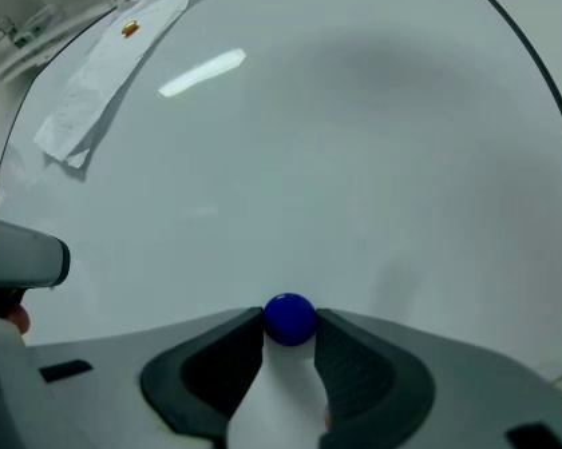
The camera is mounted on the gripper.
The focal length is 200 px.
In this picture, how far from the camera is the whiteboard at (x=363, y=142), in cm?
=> 11.2 centimeters
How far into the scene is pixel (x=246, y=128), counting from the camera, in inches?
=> 5.0 inches
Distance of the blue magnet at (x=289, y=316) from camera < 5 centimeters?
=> No
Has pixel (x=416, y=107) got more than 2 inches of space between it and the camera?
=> Yes
